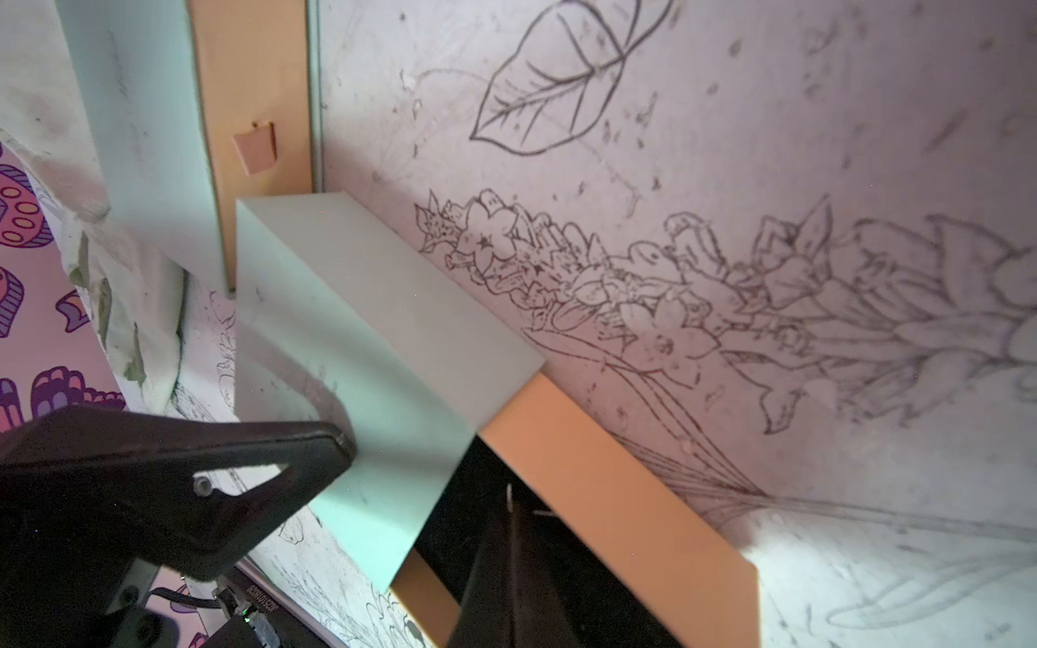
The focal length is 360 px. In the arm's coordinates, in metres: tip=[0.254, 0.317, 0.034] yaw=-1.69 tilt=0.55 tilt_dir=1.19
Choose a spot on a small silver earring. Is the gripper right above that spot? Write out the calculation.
Small silver earring: at (509, 495)
Where the gripper would land: (554, 462)
Gap right in the image: about -0.002 m
Gap up in the image: about 0.008 m (measured in the arm's xy plane; from this camera angle, the point appears below the landing spot)
Image right, in the arm's axes = (cos(yaw), sin(yaw)) = (cos(-1.69), sin(-1.69)) = (-0.119, -0.993)
Image up, in the arm's axes = (-sin(yaw), cos(yaw)) = (0.993, -0.119)
Move = gap right * image right + gap up * image up = -0.002 * (-0.119, -0.993) + 0.008 * (0.993, -0.119) = (0.008, 0.001) m
Target = tip + move = (0.254, 0.317) + (0.008, 0.001) = (0.262, 0.318) m
Distance to move = sqrt(0.008^2 + 0.001^2) = 0.008 m
Lined up (within 0.02 m)? 0.008 < 0.02, so yes
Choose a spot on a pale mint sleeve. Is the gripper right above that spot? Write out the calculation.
Pale mint sleeve: at (365, 314)
Where the gripper would land: (554, 462)
Gap right in the image: about -0.036 m
Gap up in the image: about 0.051 m
Image right, in the arm's axes = (cos(yaw), sin(yaw)) = (cos(-1.69), sin(-1.69)) = (-0.119, -0.993)
Image up, in the arm's axes = (-sin(yaw), cos(yaw)) = (0.993, -0.119)
Move = gap right * image right + gap up * image up = -0.036 * (-0.119, -0.993) + 0.051 * (0.993, -0.119) = (0.055, 0.030) m
Target = tip + move = (0.254, 0.317) + (0.055, 0.030) = (0.309, 0.347) m
Distance to move = sqrt(0.055^2 + 0.030^2) = 0.063 m
Lined up (within 0.02 m)? 0.063 >= 0.02, so no
